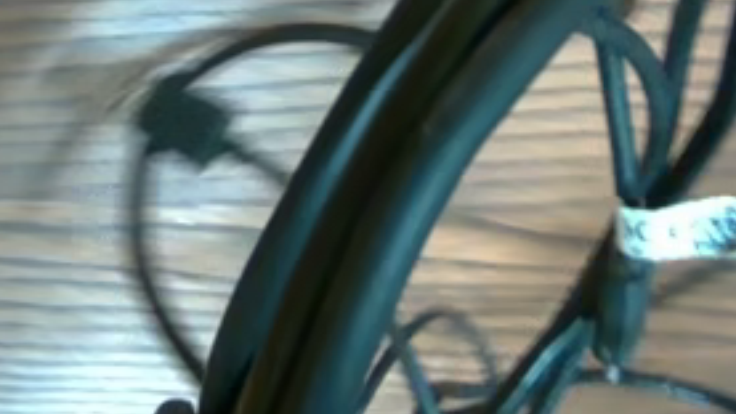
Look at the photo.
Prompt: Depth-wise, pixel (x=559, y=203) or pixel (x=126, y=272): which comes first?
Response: pixel (x=126, y=272)

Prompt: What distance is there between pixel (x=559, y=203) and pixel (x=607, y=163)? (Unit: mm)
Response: roughly 20 mm

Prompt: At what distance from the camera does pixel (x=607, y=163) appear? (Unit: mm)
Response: roughly 285 mm

